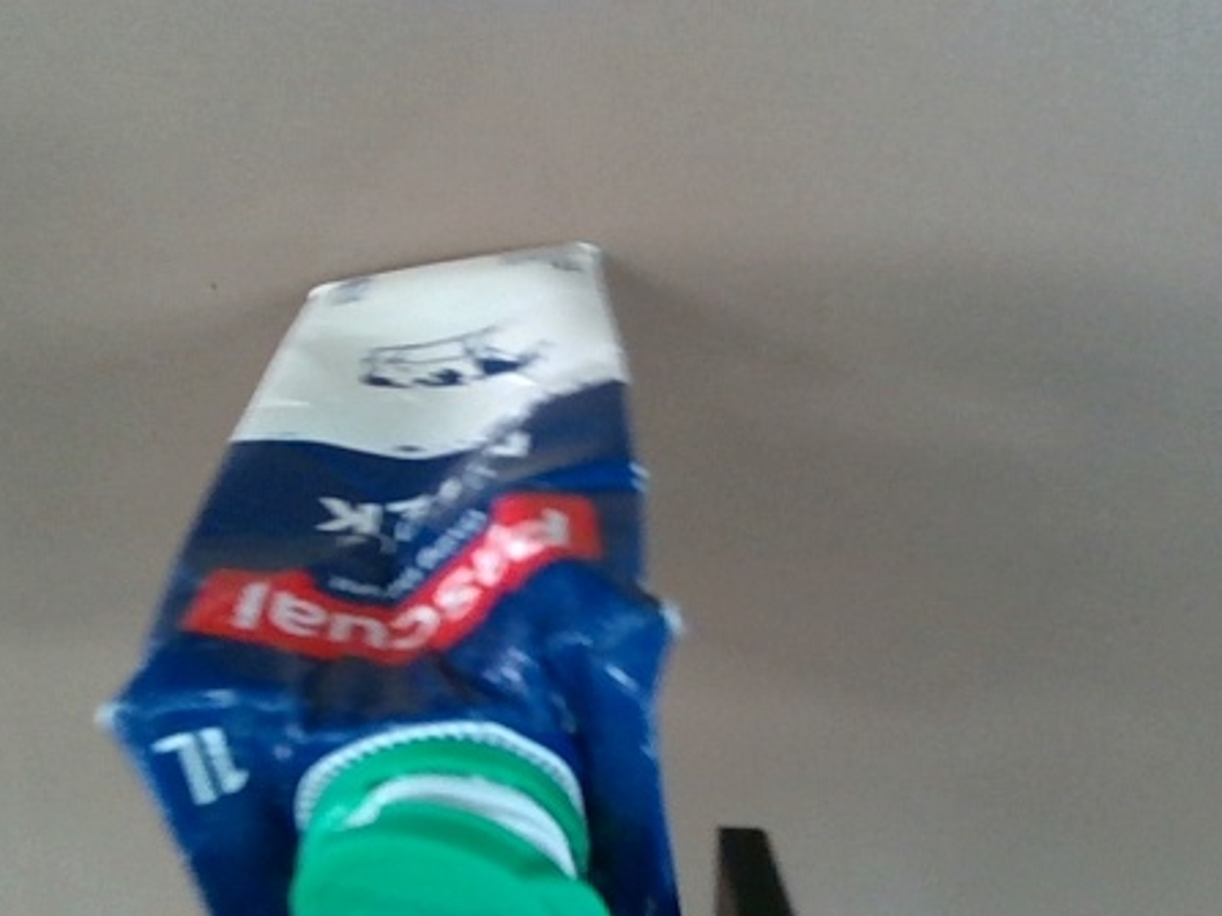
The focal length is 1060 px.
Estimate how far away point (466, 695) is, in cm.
10.8
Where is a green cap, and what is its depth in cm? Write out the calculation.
Location: (438, 890)
Endpoints: (290, 893), (586, 863)
Apparent size = √((586 - 290)² + (893 - 863)²) = 298 px
True size ≈ 3.0 cm
Depth = focal length · true size / apparent size = 1060 · 3.0 / 298 = 10.7 cm
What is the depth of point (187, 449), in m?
0.292
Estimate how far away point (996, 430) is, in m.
0.300
